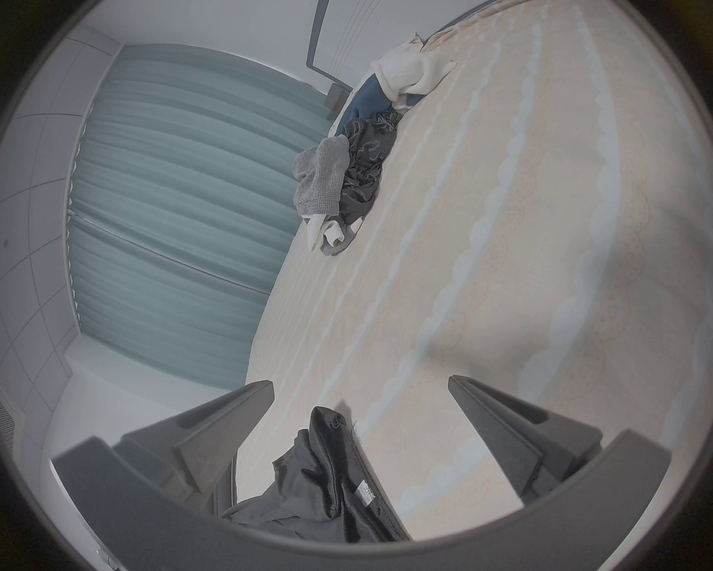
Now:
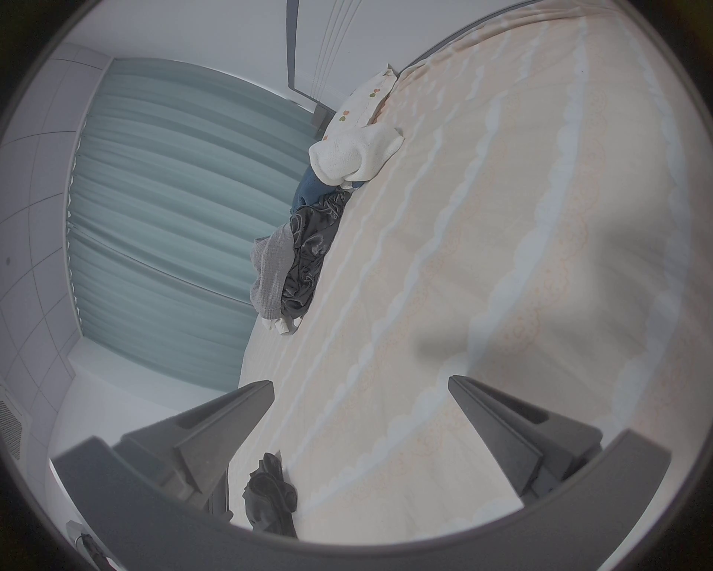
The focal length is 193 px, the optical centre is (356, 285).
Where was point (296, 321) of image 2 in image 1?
[355, 225]
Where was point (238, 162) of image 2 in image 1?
[250, 141]
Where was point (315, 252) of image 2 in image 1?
[373, 158]
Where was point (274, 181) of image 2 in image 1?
[287, 160]
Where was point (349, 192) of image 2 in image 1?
[401, 112]
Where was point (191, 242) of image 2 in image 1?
[198, 224]
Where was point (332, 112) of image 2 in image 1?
[349, 88]
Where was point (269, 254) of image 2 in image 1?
[325, 148]
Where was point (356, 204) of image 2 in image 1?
[417, 111]
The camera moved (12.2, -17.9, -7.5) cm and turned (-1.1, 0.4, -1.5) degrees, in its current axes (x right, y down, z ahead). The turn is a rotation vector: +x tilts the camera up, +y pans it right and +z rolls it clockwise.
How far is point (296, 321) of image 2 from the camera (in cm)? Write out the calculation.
Match in image 1: (355, 225)
Lens distortion: small
Without the rotation = (355, 225) rotated by (1.1, -0.4, 1.5) degrees = (355, 221)
Parallax in y = 221 − 321 = -100 px
Pixels from centre = 221 − 285 = -64 px
Depth = (focal length × move down − pixels from centre × move ahead) / parallax = (193 × (-17.9) − (-64) × (-7.5)) / (-100) = (-3454.7 − 480) / (-100) = -3934.7 / (-100) = 39.3 cm
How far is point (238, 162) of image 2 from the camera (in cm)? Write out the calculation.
Match in image 1: (250, 141)
Lens distortion: too large to triangulate
Depth ≈ 113.8 cm
